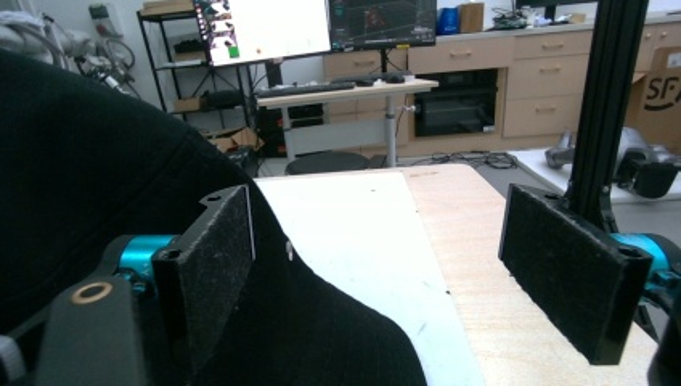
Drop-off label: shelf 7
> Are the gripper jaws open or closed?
The gripper jaws are open.
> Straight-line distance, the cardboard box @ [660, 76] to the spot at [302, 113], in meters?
2.31 metres
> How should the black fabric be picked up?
Pinch a fold of it gently between the jaws and lift slowly so it doesn't snag.
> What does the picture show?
A gripper's two black jaws are open over a light wooden table with a white sheet and some black fabric, in a room with desks, monitors and cabinets.
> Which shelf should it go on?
It should go on shelf 7.
